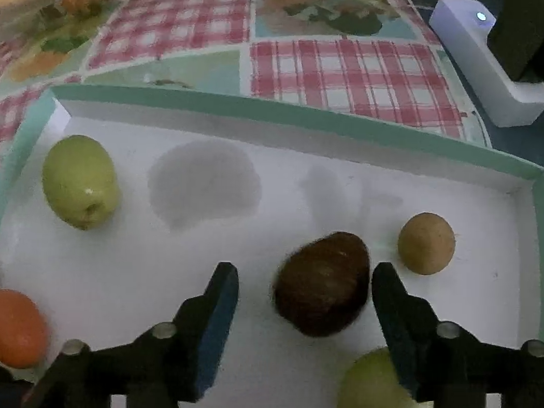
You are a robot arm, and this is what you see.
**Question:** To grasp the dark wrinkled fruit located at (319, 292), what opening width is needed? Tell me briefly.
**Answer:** The dark wrinkled fruit located at (319, 292) is approximately 32 mm in width.

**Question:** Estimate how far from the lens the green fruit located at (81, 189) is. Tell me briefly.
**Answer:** Measured from the camera, the green fruit located at (81, 189) is 111 mm away.

